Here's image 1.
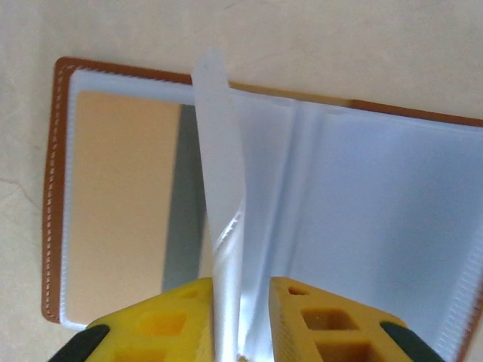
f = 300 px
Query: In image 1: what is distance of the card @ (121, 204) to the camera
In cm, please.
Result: 11.3
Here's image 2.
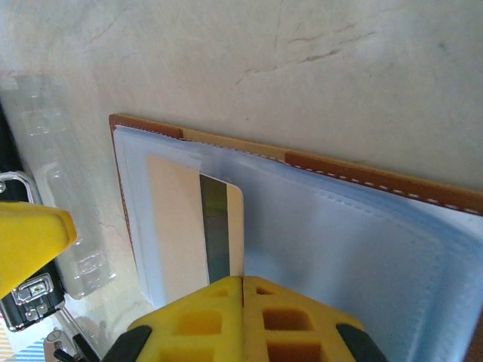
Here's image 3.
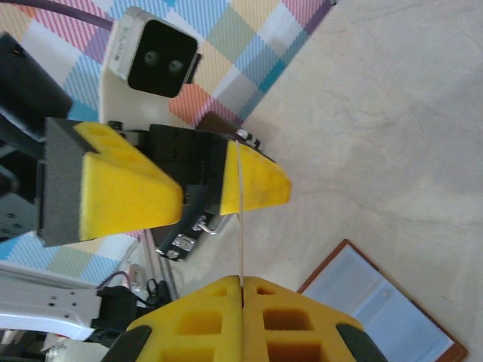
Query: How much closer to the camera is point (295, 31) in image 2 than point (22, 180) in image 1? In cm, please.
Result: 4.7
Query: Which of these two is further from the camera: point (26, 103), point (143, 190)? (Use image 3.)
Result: point (26, 103)
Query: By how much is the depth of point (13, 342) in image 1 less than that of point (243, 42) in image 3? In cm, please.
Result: 54.6
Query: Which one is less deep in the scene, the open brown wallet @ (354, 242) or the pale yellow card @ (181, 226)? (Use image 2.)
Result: open brown wallet
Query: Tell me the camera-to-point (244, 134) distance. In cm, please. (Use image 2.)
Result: 9.1
